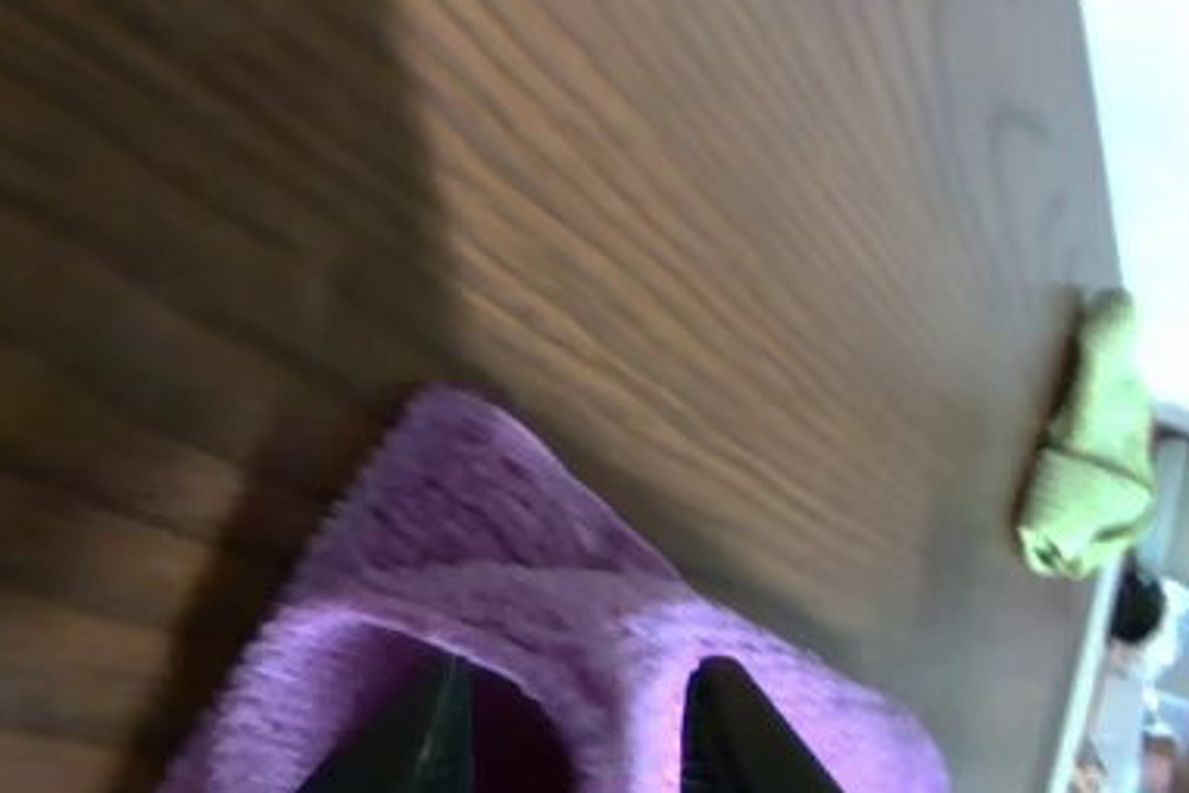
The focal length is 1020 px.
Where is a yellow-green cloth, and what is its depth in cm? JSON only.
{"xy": [1084, 504], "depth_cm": 56.6}
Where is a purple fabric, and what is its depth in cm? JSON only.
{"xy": [475, 560], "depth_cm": 14.5}
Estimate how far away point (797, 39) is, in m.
0.220
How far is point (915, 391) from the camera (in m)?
0.354
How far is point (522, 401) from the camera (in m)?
0.162
